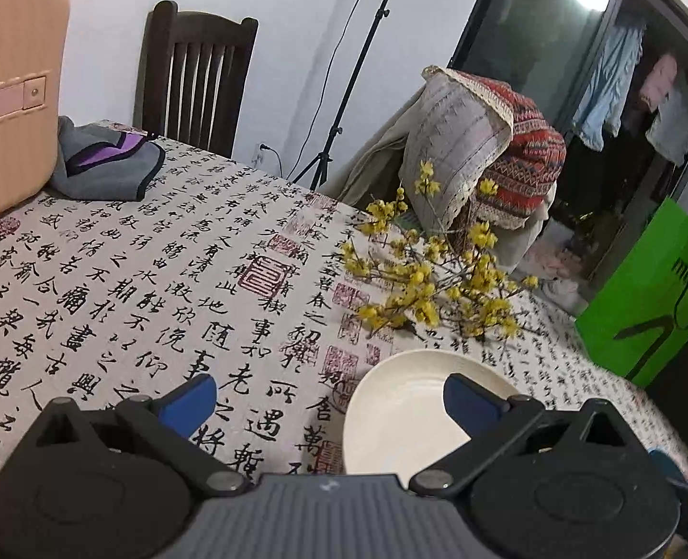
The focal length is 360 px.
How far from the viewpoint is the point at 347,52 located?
4.262 feet

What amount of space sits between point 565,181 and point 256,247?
10.342 feet

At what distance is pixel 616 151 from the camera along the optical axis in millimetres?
2226

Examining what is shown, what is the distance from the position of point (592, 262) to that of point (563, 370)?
3655 millimetres

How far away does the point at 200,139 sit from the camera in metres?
0.82

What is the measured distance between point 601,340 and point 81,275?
2.102 ft

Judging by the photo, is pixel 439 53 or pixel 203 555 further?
pixel 439 53

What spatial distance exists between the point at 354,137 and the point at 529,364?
137.8 cm

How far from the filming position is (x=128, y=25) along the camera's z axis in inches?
16.43

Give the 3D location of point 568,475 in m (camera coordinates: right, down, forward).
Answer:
(0.043, 0.037, 0.050)

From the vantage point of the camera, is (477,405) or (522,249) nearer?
(477,405)

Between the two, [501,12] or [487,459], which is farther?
[501,12]

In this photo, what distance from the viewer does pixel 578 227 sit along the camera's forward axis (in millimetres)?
3174

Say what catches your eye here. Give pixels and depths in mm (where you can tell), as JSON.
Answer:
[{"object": "counter", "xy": [143, 267], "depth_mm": 270}, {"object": "flower sprig", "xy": [435, 281]}, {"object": "cream plate", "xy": [399, 420], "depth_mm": 247}]

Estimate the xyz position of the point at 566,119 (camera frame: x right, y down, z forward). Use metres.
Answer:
(1.160, -0.836, 1.464)

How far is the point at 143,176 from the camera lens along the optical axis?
0.35m

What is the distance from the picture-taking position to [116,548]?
0.106 ft

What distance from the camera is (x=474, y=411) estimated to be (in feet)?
0.35
